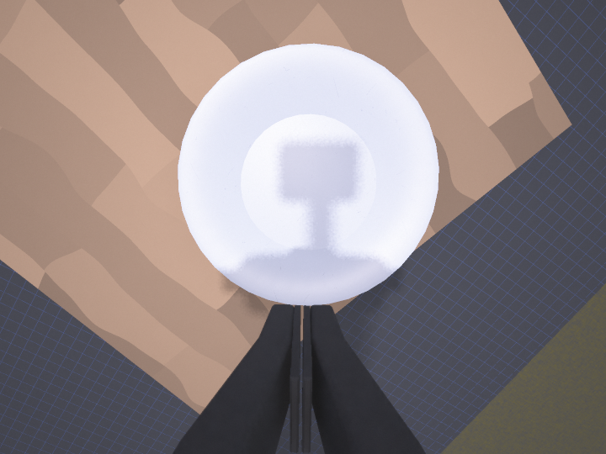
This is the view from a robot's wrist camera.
**Could you estimate how far the spot at pixel <428, 424> is from the camera? A rough figure will do. Answer in a sentence.**
It's about 25 cm away.

**Is the spot at pixel <34, 75> further away from the camera than the spot at pixel <494, 290>?**
no

**Which of the two, the plate at <308, 174> or the spot at pixel <364, 325>, is further from the camera? Tell me briefly.**
The spot at pixel <364, 325>, by depth.

**Which of the spot at pixel <260, 119> and the spot at pixel <207, 398> is at the front, depth-wise? Tell me briefly.**
The spot at pixel <260, 119>, I think.

**I'd like the distance from the camera to the spot at pixel <391, 245>. A rough figure will do. Tell me briefly.**
Looks like 19 cm.

**Estimate the distance that separates the spot at pixel <260, 119> and the plate at <308, 174>. A rough figure will do. Tell me briefly.**
Around 4 cm, point to point.

**How much distance lies between the spot at pixel <364, 325> and the spot at pixel <391, 245>, point to point? A rough figure will do. Tell me briefly.**
About 7 cm.

